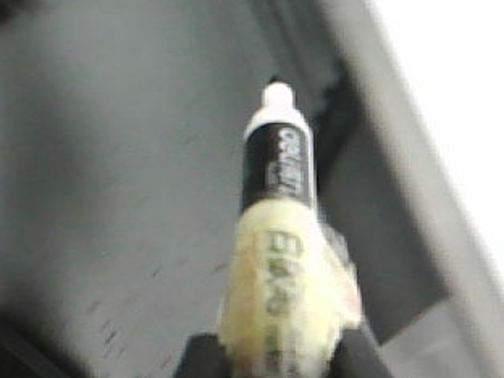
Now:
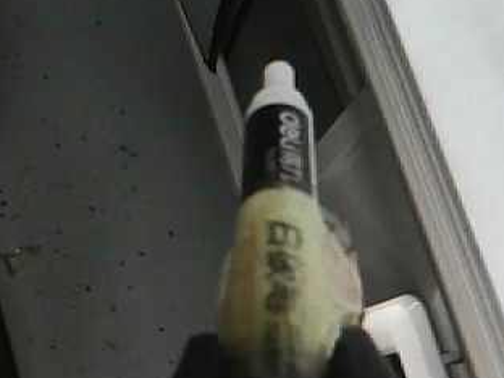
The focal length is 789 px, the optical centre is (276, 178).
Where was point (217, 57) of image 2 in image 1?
hidden
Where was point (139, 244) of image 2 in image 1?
hidden
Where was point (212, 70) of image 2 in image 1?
hidden
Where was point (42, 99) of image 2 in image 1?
[140, 225]
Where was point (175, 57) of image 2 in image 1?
hidden
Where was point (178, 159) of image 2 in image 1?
hidden
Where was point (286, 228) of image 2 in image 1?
moved
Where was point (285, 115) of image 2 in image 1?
moved
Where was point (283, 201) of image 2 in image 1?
moved
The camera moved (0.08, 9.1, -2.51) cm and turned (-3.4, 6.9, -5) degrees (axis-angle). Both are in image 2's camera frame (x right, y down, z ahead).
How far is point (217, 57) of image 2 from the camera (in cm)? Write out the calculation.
In image 1: hidden, so can't triangulate
Depth ≈ 70.1 cm
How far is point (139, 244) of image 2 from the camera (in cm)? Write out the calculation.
In image 1: hidden, so can't triangulate
Depth ≈ 110.0 cm
